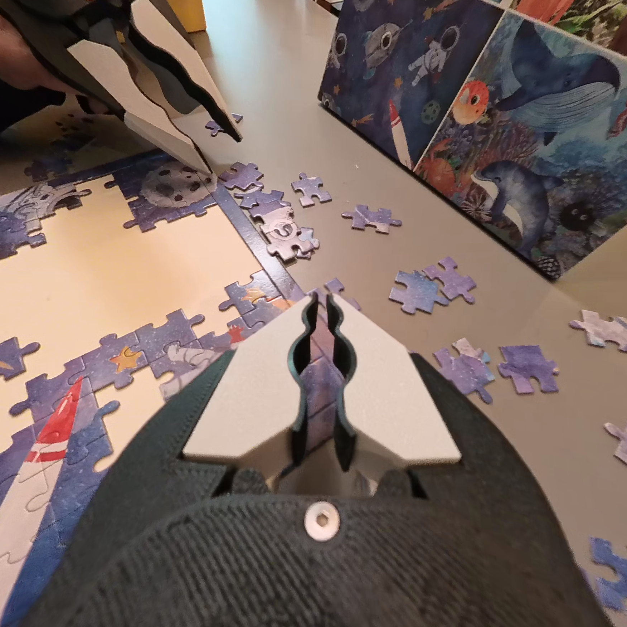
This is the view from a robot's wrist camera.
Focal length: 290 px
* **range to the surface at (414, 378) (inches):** 3.3
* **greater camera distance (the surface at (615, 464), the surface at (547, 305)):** surface at (547, 305)
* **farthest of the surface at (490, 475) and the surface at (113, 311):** surface at (113, 311)
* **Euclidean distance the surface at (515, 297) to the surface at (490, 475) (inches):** 7.6
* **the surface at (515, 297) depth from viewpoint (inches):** 8.2
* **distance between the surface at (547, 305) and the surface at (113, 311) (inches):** 12.1
